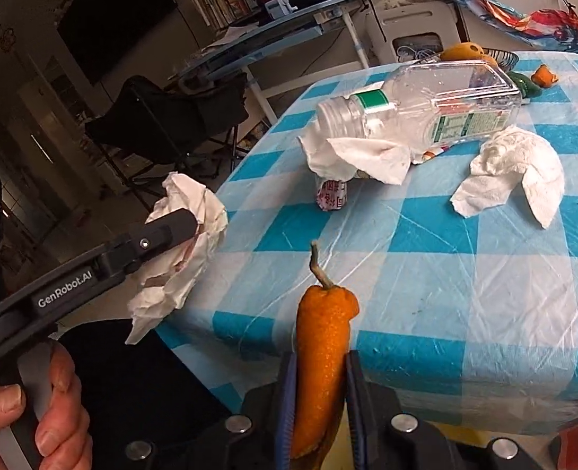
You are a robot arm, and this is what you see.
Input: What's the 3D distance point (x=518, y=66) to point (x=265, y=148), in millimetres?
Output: about 369 mm
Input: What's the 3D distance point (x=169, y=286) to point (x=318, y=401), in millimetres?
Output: about 104 mm
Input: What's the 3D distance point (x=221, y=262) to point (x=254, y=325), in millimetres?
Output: about 83 mm
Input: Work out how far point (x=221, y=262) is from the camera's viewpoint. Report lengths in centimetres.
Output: about 26.4 cm
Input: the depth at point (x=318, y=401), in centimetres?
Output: about 9.7 cm
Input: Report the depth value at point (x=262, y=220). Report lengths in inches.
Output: about 11.2 in
